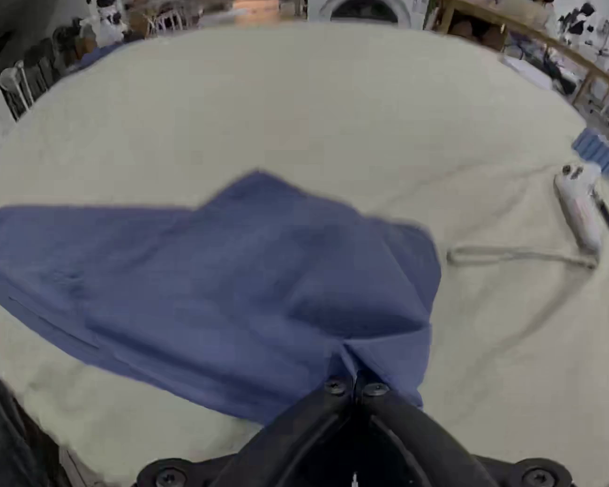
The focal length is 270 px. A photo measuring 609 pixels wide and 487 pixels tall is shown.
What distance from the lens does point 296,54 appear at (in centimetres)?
43.5

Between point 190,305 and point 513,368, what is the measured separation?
21.3 cm

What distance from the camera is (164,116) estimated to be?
32.2 cm

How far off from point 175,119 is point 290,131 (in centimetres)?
17.0

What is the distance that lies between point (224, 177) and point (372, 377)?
206mm

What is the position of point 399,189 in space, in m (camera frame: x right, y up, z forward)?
(0.081, 0.048, 0.217)

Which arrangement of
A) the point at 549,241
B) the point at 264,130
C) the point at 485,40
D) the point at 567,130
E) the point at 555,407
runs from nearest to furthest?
the point at 555,407, the point at 549,241, the point at 264,130, the point at 567,130, the point at 485,40

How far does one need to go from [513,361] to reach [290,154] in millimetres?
255

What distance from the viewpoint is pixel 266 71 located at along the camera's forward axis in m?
0.384

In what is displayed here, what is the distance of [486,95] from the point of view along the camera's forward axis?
0.352 metres

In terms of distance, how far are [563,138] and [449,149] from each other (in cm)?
31.6

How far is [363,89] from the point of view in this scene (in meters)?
0.332

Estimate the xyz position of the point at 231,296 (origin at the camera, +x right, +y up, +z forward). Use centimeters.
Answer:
(-4.4, -3.1, 15.5)

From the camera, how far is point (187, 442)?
0.121 meters

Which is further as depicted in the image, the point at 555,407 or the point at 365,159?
the point at 365,159

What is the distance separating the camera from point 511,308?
14.9cm

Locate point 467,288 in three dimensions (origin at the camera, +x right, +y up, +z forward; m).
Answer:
(0.114, -0.032, 0.161)

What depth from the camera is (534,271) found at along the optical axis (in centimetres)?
16.3

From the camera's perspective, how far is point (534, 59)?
1.224 metres

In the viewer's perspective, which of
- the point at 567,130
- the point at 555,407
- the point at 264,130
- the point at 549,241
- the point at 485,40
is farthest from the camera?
the point at 485,40

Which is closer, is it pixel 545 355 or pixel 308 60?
pixel 545 355

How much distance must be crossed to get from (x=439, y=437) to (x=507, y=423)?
0.366 feet

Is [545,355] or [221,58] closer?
[545,355]
